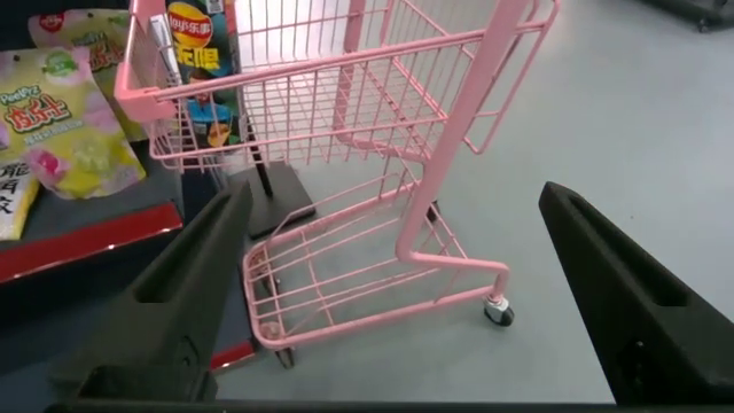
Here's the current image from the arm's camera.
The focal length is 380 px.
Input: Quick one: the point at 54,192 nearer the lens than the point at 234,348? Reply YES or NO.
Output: YES
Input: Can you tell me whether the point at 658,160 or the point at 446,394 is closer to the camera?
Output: The point at 446,394
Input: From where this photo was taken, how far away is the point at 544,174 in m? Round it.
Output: 1.42 m
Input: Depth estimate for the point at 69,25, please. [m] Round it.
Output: 0.57 m
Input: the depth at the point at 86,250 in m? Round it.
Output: 0.55 m
